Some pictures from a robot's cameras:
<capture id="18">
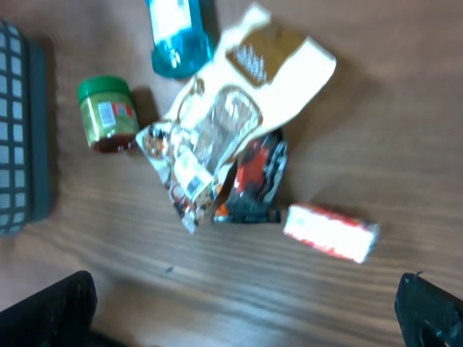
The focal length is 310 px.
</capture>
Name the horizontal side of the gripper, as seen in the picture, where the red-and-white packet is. Right.
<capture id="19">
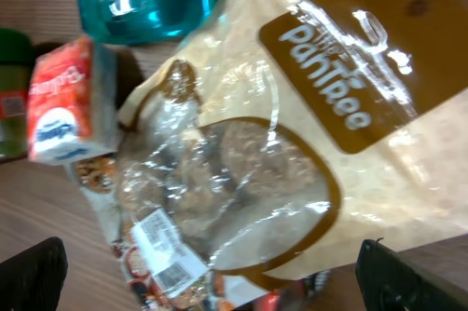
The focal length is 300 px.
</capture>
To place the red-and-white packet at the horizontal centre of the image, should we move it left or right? Right.
